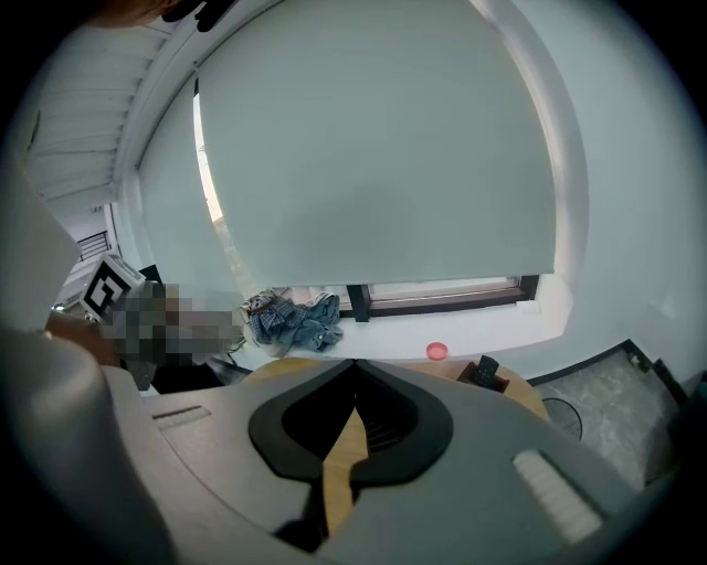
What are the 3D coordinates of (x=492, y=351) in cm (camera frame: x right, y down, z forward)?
(52.3, 28.1, 50.4)

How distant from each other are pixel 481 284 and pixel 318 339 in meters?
0.936

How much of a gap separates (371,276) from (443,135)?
2.021 ft

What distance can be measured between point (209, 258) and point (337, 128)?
4.051ft

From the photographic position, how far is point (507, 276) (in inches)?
20.46

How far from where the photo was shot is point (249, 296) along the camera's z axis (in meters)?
1.052

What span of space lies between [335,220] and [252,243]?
56.4 centimetres

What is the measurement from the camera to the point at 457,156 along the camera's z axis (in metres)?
0.443

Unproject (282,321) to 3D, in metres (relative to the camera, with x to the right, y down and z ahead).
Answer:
(-0.329, 0.195, 0.701)

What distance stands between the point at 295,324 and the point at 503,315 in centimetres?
100.3

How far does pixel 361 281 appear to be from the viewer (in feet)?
2.490

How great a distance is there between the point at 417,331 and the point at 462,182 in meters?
0.640

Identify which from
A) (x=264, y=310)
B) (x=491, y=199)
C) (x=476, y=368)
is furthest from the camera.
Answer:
(x=264, y=310)

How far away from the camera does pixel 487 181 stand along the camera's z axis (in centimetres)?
43.6

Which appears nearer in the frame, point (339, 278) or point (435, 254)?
point (435, 254)

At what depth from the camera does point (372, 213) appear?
24.54 inches

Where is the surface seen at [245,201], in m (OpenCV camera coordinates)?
(-0.605, -0.424, 0.778)

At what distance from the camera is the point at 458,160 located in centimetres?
44.7

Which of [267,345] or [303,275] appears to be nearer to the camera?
[267,345]

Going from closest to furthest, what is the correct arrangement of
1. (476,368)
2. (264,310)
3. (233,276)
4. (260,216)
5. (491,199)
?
(476,368) → (491,199) → (264,310) → (260,216) → (233,276)

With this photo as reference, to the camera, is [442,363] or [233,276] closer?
[442,363]

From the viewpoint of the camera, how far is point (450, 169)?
0.472 meters

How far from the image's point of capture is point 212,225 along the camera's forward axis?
0.893 m
